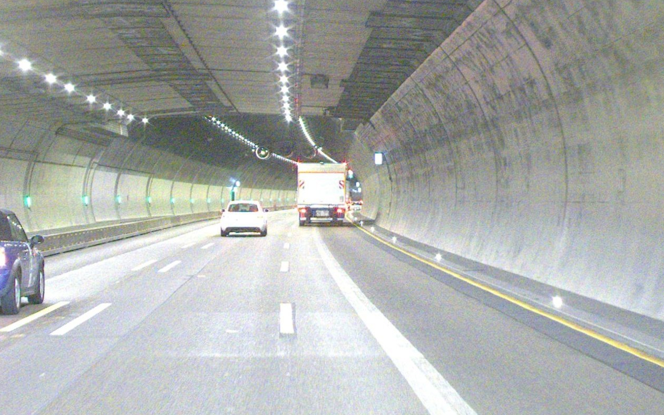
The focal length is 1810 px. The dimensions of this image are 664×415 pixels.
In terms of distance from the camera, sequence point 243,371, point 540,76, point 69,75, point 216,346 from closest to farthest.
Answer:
point 243,371
point 216,346
point 540,76
point 69,75

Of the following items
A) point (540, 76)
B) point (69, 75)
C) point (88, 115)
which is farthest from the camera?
point (88, 115)

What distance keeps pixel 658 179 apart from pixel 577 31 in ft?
12.4

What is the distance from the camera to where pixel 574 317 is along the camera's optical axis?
22880 mm

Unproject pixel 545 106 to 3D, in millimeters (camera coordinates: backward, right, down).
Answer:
(-33046, 3901, -1848)

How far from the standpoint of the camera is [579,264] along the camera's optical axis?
29.0m

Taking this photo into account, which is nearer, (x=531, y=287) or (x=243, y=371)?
(x=243, y=371)

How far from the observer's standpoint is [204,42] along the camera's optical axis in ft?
147

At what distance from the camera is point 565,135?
104ft

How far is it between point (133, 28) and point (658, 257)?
19817mm

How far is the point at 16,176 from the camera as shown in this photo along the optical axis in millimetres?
69448

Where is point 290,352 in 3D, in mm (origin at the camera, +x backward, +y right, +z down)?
(-17709, -412, 1414)

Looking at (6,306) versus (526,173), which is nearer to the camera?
(6,306)

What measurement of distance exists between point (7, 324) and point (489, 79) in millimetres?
19699

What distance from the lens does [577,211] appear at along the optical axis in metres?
30.6

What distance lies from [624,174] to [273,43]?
19129 millimetres

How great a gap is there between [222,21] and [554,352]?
2218cm

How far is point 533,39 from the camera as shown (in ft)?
101

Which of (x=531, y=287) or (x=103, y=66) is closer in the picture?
(x=531, y=287)

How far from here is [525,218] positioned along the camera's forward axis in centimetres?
3750

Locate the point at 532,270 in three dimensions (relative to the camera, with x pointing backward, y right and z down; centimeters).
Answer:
(-3399, 378, 118)

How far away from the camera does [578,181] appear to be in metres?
30.6

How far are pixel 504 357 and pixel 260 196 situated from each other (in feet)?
183
